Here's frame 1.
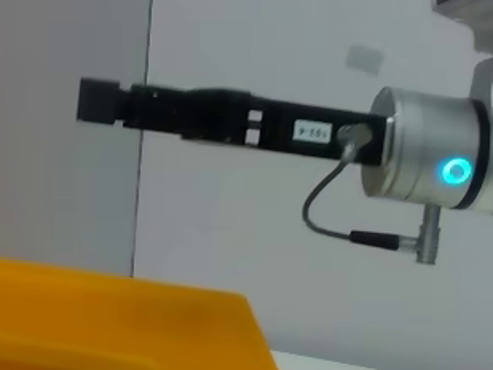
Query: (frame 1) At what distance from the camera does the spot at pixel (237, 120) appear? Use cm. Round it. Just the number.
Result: 51
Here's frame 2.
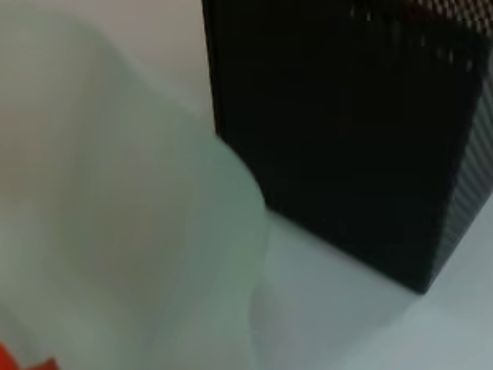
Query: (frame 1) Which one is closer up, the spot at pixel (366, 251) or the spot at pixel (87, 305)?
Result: spot at pixel (87, 305)
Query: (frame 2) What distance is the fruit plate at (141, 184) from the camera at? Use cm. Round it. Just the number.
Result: 25
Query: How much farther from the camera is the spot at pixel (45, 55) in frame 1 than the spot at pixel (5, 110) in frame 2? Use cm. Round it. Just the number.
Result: 44
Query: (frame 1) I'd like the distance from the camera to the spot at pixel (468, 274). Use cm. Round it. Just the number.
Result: 84
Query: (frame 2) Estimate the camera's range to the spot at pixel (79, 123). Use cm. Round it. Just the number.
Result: 27
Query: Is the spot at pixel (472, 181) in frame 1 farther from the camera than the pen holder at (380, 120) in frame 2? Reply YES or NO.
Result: YES
